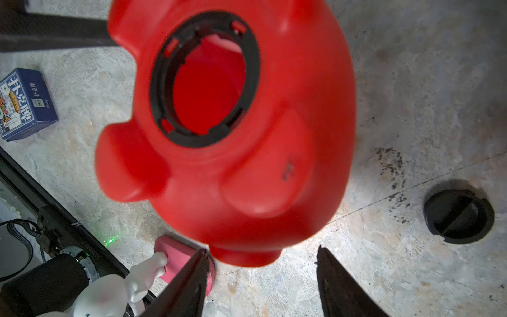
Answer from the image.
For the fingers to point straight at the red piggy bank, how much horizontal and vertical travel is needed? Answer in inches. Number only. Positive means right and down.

+0.0, -3.4

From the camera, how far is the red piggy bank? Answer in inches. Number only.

2.1

